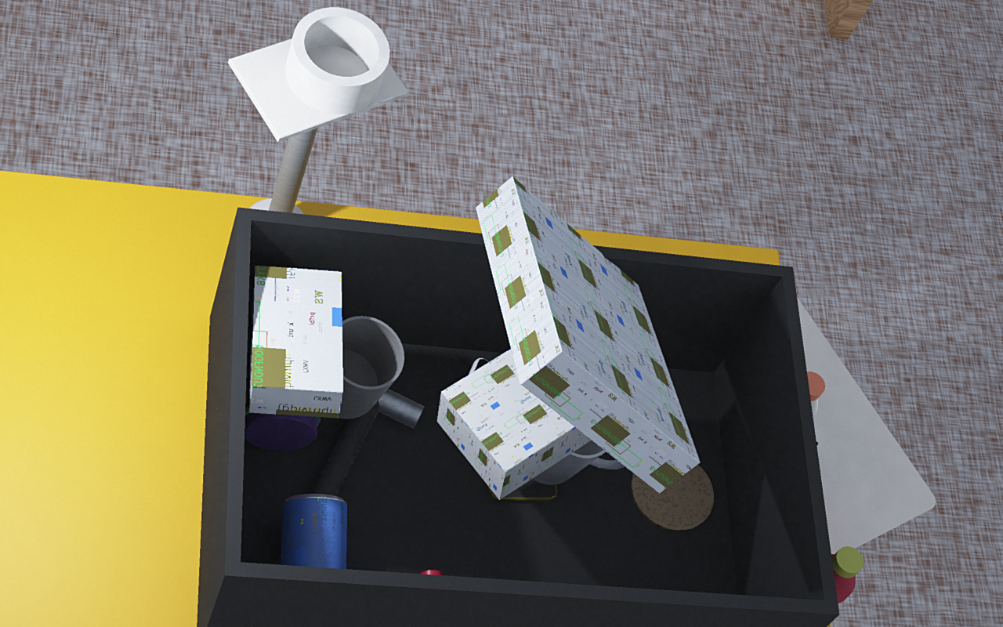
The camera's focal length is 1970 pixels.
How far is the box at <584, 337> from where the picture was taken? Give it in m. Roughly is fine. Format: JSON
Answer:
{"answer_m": 1.8}
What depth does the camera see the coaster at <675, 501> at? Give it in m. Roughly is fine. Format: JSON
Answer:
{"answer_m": 2.2}
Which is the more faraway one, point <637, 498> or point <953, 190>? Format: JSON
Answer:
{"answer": "point <953, 190>"}
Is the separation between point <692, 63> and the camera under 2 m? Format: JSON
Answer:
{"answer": false}
